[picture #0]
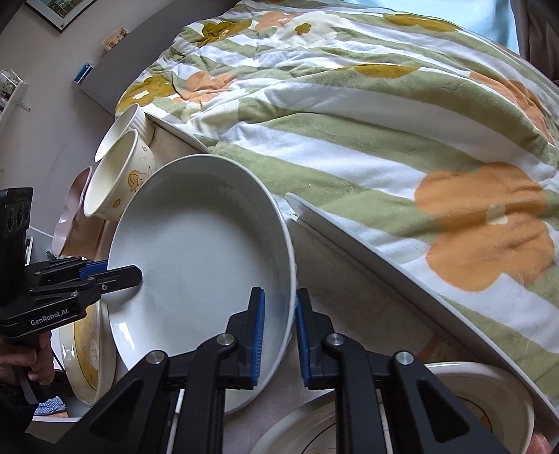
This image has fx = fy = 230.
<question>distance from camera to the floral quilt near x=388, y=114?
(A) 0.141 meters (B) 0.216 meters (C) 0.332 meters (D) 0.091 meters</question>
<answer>C</answer>
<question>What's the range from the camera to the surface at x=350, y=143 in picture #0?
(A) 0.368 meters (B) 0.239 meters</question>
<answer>A</answer>
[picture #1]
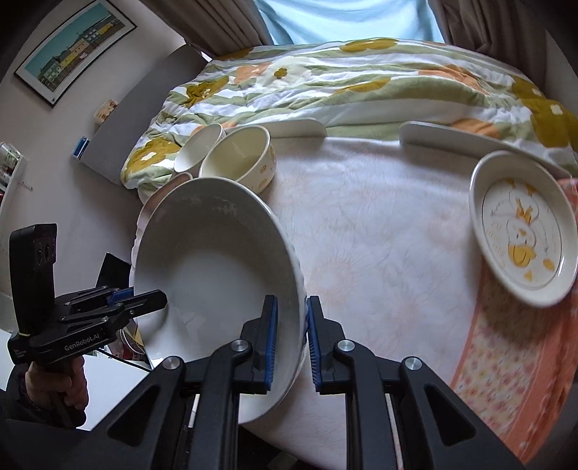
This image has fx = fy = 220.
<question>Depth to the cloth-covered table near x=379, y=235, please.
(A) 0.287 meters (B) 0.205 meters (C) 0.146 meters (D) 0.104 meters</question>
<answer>B</answer>
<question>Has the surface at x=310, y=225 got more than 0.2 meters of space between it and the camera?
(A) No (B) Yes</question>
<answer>B</answer>
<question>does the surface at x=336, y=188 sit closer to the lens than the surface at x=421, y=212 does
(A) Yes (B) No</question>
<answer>B</answer>
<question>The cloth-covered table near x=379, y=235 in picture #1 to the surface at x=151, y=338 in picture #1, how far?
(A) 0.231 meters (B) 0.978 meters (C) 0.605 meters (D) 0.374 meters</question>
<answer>A</answer>
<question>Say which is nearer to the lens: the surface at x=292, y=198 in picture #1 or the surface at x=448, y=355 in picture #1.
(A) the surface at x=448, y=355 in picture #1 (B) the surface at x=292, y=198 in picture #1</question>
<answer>A</answer>
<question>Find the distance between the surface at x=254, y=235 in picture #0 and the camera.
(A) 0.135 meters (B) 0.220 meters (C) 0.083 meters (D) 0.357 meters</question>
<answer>A</answer>
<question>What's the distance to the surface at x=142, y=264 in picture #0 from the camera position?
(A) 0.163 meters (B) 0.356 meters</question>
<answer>A</answer>
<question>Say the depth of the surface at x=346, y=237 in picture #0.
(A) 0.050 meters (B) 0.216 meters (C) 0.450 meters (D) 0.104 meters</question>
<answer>D</answer>
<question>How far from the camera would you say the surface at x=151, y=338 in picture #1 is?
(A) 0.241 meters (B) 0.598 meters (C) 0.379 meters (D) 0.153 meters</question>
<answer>D</answer>
